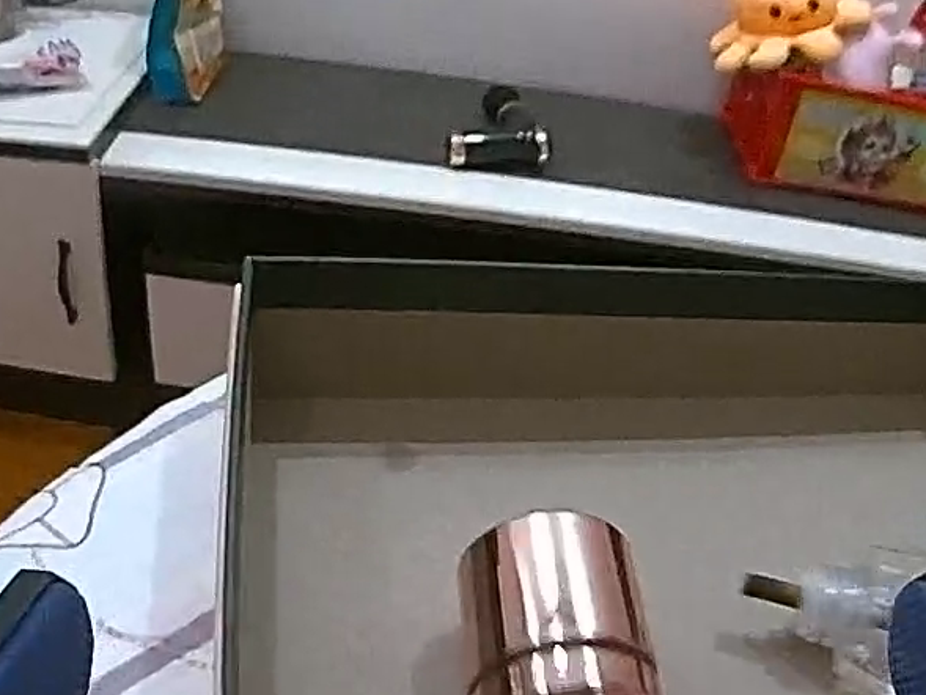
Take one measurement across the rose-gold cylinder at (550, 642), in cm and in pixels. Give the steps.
Actual span: about 4.1 cm
Opposite edges: (465, 651), (647, 633)
Span in pixels = sqrt((647 - 465)^2 + (651 - 633)^2) = 183 px
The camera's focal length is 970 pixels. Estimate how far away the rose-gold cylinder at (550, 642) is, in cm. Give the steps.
Depth = focal length * actual span / span in pixels = 970 * 4.1 / 183 = 21.7 cm
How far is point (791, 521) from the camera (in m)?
0.303
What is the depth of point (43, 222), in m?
1.053
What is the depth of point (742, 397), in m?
0.340
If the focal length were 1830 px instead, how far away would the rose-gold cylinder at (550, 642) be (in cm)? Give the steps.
Depth = focal length * actual span / span in pixels = 1830 * 4.1 / 183 = 41.0 cm
